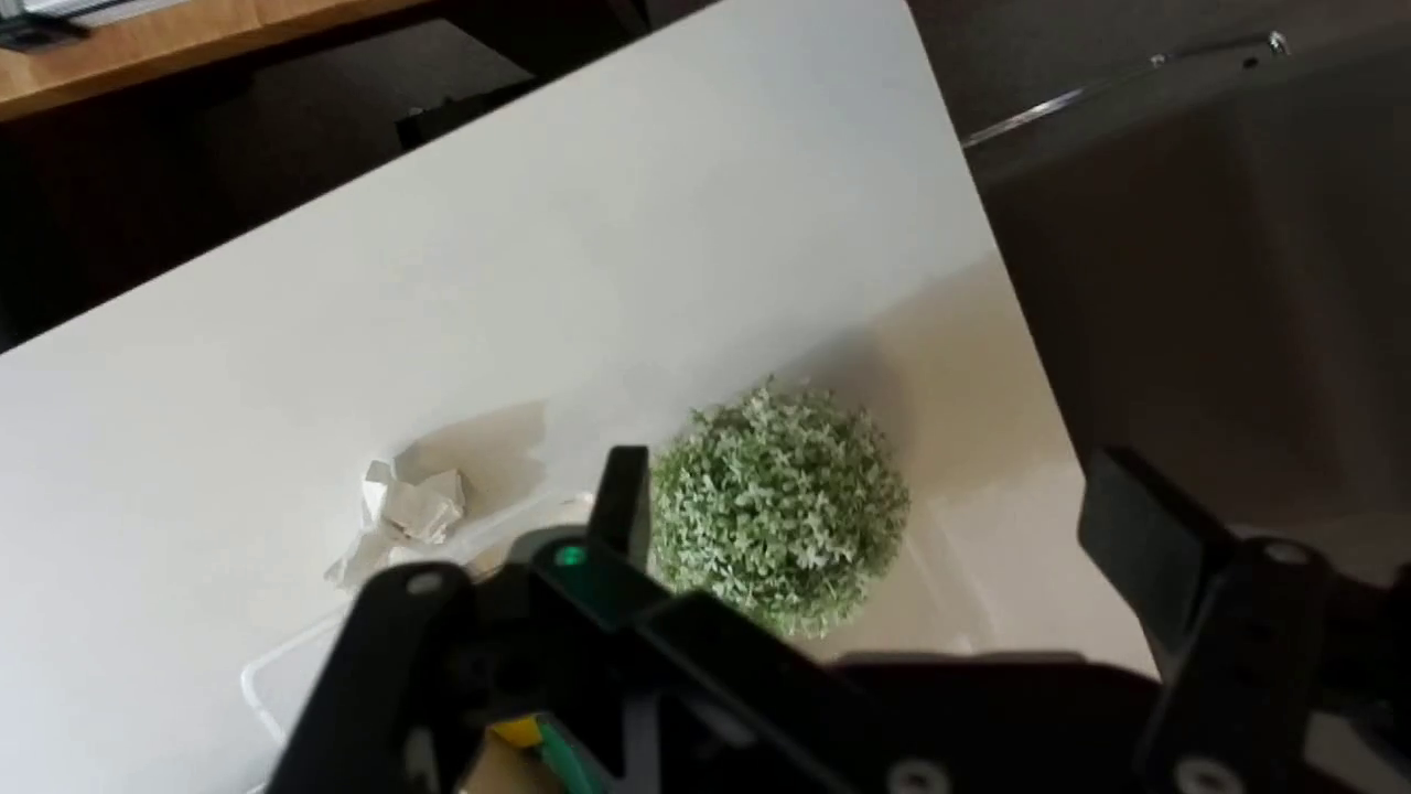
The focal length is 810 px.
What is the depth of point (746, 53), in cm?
41.0
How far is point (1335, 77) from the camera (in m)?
0.659
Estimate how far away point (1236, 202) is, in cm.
68.3
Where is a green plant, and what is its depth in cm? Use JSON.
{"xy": [781, 500], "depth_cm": 34.2}
